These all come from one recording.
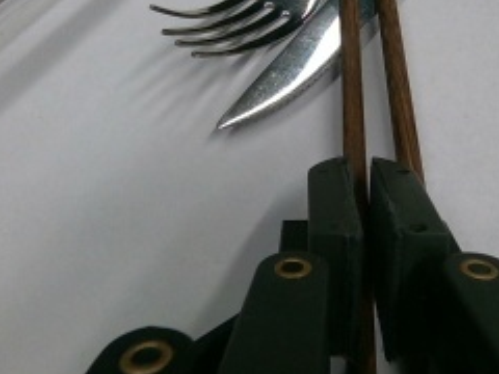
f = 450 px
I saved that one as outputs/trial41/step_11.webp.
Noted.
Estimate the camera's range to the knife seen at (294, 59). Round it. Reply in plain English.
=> I'd say 13 cm.
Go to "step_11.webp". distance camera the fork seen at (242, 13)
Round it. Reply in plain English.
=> Depth: 14 cm.
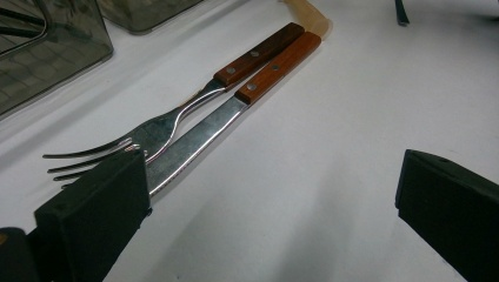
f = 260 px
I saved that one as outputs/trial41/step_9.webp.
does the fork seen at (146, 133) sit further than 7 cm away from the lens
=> Yes.
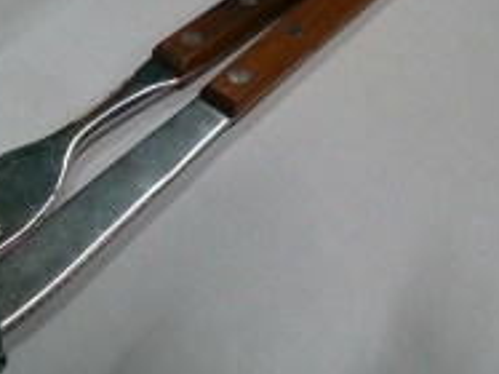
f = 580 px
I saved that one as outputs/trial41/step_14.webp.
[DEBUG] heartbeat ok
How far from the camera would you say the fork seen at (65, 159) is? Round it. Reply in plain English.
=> The camera is 15 cm from the fork seen at (65, 159).
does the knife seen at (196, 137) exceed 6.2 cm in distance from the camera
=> Yes.
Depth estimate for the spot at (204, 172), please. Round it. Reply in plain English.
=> I'd estimate 15 cm.
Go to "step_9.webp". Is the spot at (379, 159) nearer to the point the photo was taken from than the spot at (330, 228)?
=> No.
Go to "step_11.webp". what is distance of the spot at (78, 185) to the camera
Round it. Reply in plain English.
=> Its depth is about 12 cm.
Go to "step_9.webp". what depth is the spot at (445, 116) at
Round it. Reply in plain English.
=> 18 cm, roughly.
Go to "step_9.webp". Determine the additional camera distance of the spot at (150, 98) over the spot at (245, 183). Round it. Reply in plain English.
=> The spot at (150, 98) sits 3 cm further back.
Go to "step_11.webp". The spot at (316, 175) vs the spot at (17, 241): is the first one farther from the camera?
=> No.
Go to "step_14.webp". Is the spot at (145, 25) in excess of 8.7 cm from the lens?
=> Yes.
